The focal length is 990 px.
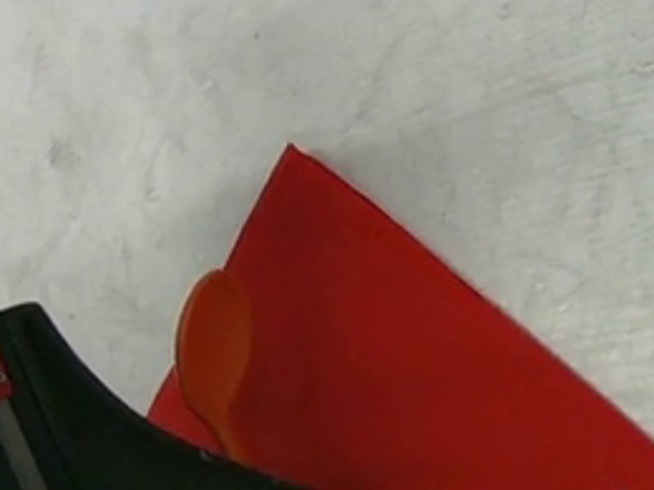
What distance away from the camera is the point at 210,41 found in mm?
381

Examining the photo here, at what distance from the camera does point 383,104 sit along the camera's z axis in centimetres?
32.9

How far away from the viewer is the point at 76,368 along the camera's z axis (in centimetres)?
25.8

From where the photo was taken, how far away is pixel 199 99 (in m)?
0.380

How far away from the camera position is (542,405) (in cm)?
28.0

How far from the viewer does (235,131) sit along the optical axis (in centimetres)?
36.8

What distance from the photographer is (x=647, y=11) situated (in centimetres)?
27.7

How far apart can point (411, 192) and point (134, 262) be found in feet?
0.414

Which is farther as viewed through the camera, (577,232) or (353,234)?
(353,234)

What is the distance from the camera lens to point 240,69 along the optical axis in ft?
1.215

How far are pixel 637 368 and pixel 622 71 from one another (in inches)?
3.31

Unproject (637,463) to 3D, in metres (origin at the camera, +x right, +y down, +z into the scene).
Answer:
(0.085, 0.060, 0.260)

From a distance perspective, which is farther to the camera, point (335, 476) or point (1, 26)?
point (1, 26)

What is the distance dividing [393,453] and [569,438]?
61 mm

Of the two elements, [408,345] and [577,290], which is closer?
[577,290]

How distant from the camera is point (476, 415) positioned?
0.293 meters

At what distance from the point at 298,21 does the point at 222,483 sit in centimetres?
16.2

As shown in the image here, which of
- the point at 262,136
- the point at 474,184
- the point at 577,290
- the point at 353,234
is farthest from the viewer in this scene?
the point at 262,136

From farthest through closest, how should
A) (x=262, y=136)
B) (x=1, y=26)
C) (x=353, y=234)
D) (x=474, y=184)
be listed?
(x=1, y=26), (x=262, y=136), (x=353, y=234), (x=474, y=184)

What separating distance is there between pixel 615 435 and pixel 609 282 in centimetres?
4.3

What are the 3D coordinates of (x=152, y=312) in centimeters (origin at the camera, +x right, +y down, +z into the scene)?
(-6.5, 2.6, 38.4)

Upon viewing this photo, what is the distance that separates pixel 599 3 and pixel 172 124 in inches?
6.71

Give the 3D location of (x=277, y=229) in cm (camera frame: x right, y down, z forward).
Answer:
(-1.6, -0.4, 34.9)
